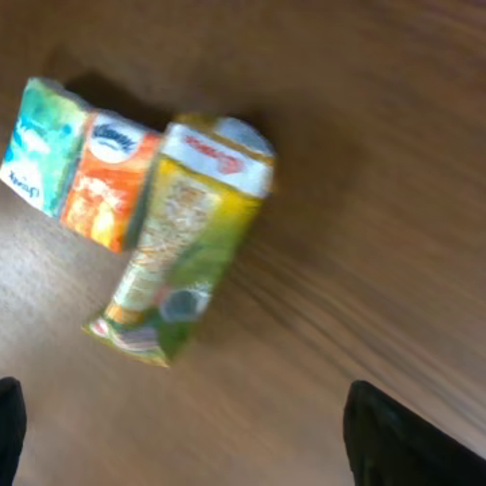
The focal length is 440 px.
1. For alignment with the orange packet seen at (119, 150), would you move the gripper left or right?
Left, I think.
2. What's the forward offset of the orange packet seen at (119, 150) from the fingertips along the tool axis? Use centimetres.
Close to 16.8 centimetres.
